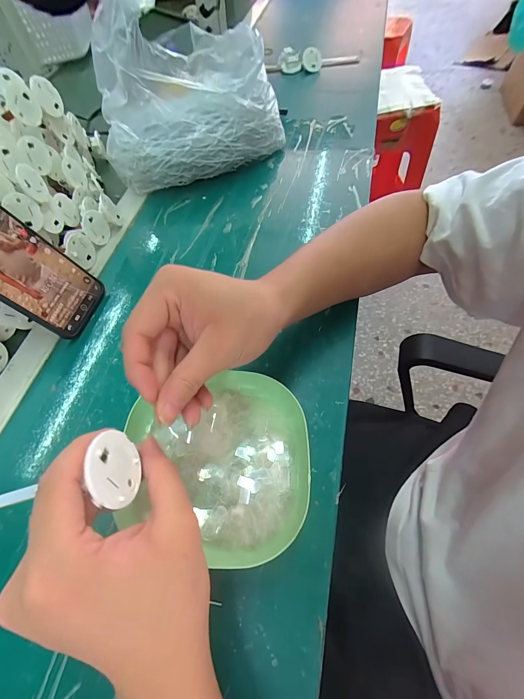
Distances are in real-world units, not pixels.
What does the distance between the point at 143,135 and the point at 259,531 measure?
476 millimetres

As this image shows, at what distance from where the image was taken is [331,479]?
0.236m

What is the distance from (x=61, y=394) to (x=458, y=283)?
1.296 feet

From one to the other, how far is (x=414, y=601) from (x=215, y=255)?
0.454 meters

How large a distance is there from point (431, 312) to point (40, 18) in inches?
57.26

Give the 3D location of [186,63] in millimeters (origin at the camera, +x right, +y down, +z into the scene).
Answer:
(-99, -353, 413)

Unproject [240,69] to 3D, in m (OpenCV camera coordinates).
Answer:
(-0.032, -0.355, 0.430)

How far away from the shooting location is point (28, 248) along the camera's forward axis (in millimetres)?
289

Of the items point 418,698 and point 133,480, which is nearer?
point 133,480

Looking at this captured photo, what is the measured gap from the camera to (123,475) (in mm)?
149

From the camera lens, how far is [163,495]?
0.495 ft

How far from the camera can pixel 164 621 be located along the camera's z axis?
120 mm

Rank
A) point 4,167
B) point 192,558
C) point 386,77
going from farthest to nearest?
point 386,77, point 4,167, point 192,558

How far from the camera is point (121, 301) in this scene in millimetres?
340

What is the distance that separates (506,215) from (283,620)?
0.331m

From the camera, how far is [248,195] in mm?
450

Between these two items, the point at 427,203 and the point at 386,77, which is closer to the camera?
the point at 427,203

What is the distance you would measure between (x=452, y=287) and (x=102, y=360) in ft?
1.167

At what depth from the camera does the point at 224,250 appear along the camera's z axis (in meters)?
0.385

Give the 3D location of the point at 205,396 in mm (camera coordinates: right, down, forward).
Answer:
(-40, 33, 201)

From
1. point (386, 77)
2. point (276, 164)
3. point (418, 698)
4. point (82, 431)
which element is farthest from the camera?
point (386, 77)

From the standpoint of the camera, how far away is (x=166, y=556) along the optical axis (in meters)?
0.128

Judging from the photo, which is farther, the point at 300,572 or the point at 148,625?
the point at 300,572
